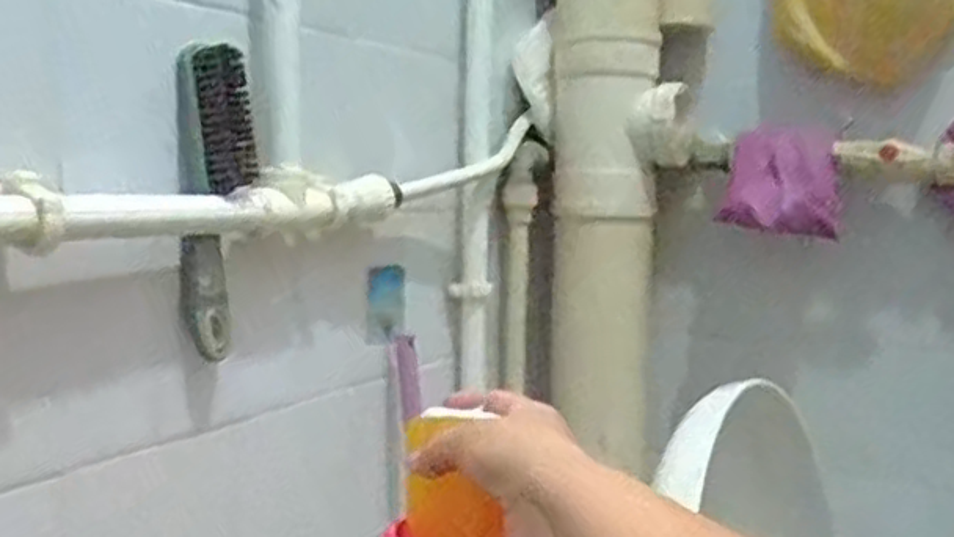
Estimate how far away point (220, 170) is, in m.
0.651
